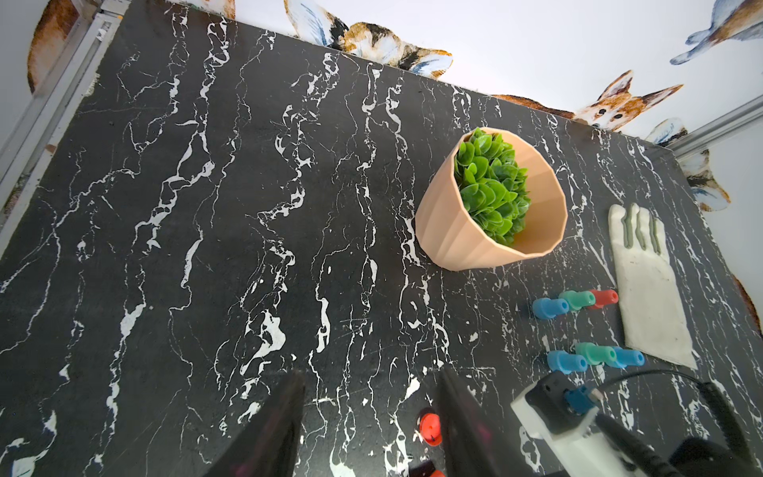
<question>Give the lateral move that would center the gripper on the beige pot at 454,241. [cm] Positive means right.</question>
<answer>+8.2</answer>
<question>In the picture from the camera on the wrist, what's the up/down difference between the red cap at 430,421 and the gripper's direction line (cm)? Count down as positive.</question>
<answer>+20.4</answer>
<question>How far in front of the tool tip does the beige pot sit along the tool axis, ignoring sideways offset (cm)?</question>
<answer>17.5</answer>
